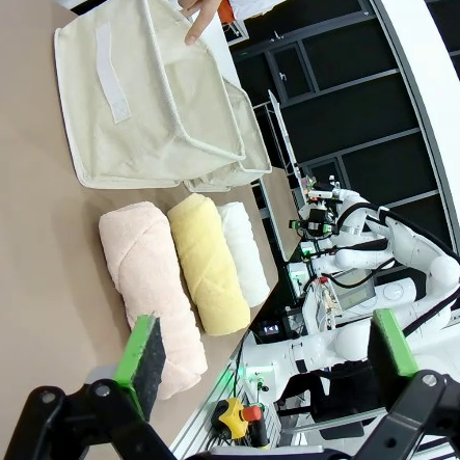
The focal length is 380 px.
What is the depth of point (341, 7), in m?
3.772
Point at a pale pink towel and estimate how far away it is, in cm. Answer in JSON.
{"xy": [135, 236], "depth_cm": 37.4}
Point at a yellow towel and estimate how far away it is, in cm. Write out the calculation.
Location: (205, 256)
Endpoints: (186, 198), (229, 333)
Span in pixels = sqrt((229 - 186)**2 + (333 - 198)**2) = 142 px
Actual span ~ 21.6 cm
Distance = focal length * actual span / span in pixels = 380 * 21.6 / 142 = 57.8 cm
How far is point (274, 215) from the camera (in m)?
2.108
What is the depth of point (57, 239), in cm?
33.2
